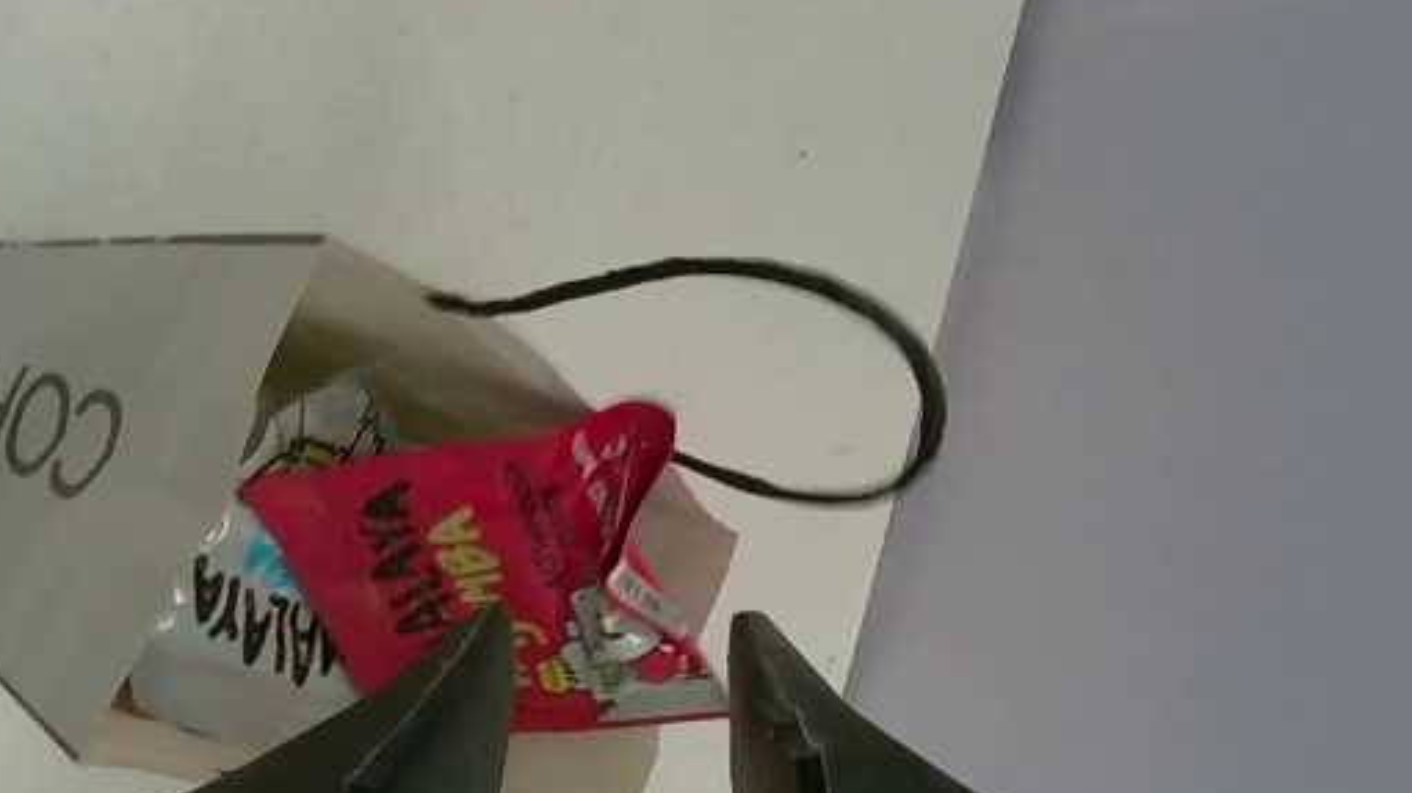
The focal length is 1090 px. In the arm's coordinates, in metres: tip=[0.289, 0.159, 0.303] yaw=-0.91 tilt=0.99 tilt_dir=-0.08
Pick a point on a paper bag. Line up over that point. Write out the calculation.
Paper bag: pixel (64, 437)
Where the gripper would land: (223, 500)
Offset right in the picture: about -0.025 m
Offset up in the picture: about 0.013 m
Picture right, in the arm's axes = (cos(yaw), sin(yaw)) = (cos(-0.91), sin(-0.91)) = (0.614, -0.790)
Picture up, in the arm's axes = (-sin(yaw), cos(yaw)) = (0.790, 0.614)
Move = offset right * picture right + offset up * picture up = -0.025 * (0.614, -0.790) + 0.013 * (0.790, 0.614) = (-0.005, 0.028) m
Target = tip + move = (0.289, 0.159) + (-0.005, 0.028) = (0.284, 0.187) m
Distance to move = sqrt((-0.005)^2 + 0.028^2) = 0.028 m
Lined up already (within 0.02 m)? 0.028 >= 0.02, so no
